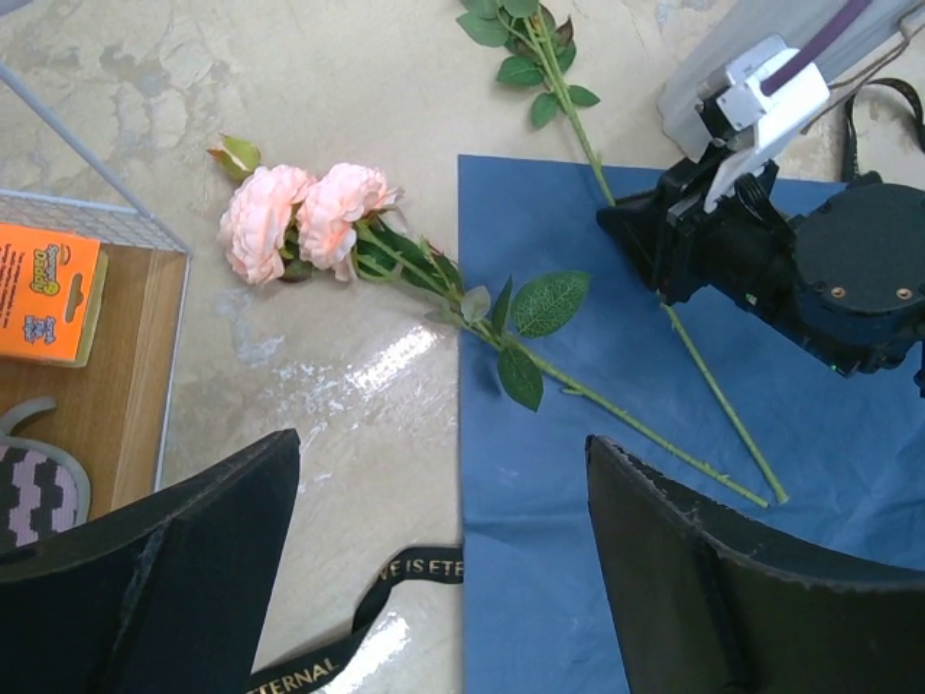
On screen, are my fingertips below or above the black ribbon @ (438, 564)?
above
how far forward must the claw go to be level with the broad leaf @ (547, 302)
~6.3 inches
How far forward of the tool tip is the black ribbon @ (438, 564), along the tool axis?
~2.5 inches
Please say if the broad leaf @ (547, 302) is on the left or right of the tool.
right
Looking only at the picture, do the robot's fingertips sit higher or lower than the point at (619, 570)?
higher
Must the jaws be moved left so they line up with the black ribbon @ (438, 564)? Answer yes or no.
yes
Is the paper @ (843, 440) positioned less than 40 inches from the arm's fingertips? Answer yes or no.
yes
